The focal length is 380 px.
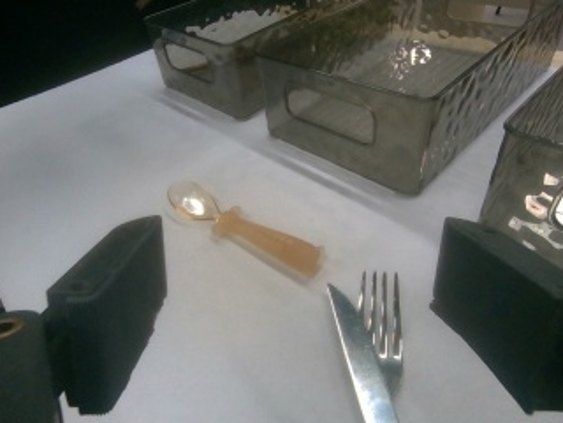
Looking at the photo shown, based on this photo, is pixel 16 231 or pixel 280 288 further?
pixel 16 231

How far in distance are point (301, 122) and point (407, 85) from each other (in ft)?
0.490

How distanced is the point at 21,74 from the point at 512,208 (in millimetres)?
1240

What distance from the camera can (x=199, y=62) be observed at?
0.371 meters

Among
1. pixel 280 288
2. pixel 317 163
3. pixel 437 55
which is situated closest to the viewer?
pixel 280 288

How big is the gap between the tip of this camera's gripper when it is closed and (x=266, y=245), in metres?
0.136

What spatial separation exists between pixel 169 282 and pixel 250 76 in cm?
21.0

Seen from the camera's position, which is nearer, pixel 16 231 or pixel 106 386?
pixel 106 386

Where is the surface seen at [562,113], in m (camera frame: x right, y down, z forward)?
(0.201, -0.070, 0.282)

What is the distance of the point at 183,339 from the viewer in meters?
0.212

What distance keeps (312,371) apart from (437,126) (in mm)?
165

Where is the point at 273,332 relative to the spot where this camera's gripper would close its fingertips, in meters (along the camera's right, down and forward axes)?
(-0.008, 0.058, 0.098)

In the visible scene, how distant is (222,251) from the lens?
0.257m

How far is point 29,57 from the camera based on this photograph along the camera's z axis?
101.3cm

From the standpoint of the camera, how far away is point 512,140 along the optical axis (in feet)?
0.632

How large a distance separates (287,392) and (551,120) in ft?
0.807

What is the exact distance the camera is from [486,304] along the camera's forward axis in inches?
3.29

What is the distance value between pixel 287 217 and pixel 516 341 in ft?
0.669

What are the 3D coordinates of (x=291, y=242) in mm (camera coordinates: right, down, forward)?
(6, 20, 244)

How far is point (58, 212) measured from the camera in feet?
1.004

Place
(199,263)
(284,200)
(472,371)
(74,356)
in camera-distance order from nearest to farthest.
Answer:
(74,356)
(472,371)
(199,263)
(284,200)

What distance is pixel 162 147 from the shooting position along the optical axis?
360 millimetres

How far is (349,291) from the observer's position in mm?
225

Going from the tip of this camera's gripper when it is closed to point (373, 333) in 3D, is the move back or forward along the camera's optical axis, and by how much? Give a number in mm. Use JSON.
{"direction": "forward", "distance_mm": 90}

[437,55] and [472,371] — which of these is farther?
[437,55]

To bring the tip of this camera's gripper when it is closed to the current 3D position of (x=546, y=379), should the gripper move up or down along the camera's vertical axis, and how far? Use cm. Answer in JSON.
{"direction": "down", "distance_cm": 2.2}

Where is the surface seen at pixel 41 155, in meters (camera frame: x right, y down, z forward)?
(-0.243, -0.056, 0.374)
